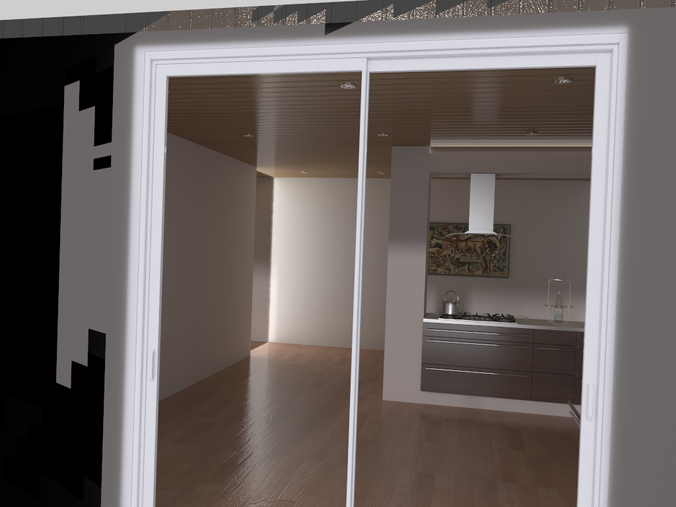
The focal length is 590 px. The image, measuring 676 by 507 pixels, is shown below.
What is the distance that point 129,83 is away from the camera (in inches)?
119

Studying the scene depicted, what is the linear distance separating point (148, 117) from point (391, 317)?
381 centimetres

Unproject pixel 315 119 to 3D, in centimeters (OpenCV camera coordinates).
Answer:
(-19, -114, 501)

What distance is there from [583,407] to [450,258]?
6.39 m

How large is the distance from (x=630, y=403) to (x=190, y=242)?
491 centimetres

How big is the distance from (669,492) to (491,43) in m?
2.11

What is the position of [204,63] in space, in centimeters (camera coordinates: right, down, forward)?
(-68, -96, 298)

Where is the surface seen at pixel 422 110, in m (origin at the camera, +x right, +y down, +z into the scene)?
(0.66, -1.11, 4.53)

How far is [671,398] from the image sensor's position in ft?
8.20

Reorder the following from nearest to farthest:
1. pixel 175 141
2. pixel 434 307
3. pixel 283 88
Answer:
pixel 283 88 → pixel 175 141 → pixel 434 307

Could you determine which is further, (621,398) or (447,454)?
(447,454)

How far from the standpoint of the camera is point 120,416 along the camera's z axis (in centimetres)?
306

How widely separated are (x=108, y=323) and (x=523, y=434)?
12.5 ft

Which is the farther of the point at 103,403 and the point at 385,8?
the point at 103,403

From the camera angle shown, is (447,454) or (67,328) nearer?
(67,328)

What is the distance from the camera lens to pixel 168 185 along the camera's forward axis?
5899mm

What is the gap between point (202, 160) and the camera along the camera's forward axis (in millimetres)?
6637

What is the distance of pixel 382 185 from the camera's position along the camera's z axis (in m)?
9.19

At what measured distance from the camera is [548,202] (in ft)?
28.4

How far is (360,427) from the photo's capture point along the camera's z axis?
208 inches

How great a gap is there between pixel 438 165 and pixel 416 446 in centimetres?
284

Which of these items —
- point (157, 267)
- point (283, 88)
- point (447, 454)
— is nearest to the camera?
point (157, 267)

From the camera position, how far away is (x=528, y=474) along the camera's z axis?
4.31m
